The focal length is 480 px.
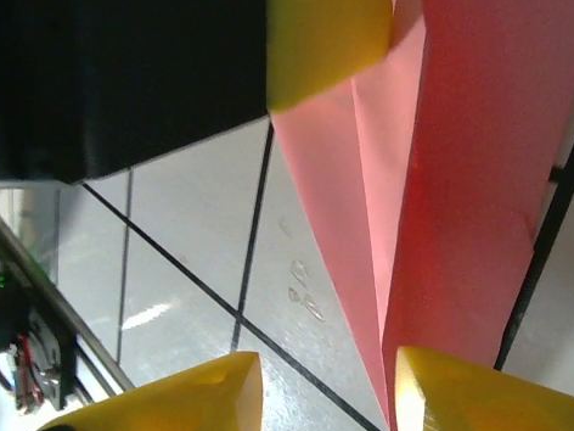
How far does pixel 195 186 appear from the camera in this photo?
215 mm

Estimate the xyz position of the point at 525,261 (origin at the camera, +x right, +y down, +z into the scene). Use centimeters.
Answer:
(5.9, 1.1, 11.5)

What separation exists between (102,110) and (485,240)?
9.5 cm

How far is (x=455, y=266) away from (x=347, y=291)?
0.04 metres

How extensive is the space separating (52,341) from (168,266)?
0.17m

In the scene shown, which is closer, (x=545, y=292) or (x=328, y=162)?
(x=545, y=292)

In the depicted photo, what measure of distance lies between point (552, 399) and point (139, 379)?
0.26 meters

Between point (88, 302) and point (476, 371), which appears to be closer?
point (476, 371)

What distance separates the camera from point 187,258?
0.23 metres

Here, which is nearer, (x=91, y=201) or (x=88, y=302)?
(x=91, y=201)

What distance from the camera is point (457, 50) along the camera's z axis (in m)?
0.12

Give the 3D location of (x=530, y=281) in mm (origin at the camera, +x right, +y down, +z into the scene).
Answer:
(60, 16, 116)

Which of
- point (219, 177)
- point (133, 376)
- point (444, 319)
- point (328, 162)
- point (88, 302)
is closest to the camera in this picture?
point (444, 319)

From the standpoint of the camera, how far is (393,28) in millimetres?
107

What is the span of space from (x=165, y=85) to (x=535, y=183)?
86mm

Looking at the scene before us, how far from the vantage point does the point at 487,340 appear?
0.12 m

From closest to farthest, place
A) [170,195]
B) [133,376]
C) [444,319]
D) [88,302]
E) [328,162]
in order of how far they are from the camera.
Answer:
[444,319], [328,162], [170,195], [133,376], [88,302]

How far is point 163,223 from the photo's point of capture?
0.789 feet

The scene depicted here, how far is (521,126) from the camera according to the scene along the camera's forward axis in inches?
4.38

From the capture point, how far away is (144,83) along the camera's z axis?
0.08 meters

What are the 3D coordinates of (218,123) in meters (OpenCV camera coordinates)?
(-0.012, -0.017, 0.087)

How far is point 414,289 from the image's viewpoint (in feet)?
0.45

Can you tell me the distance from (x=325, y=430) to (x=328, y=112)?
0.377ft
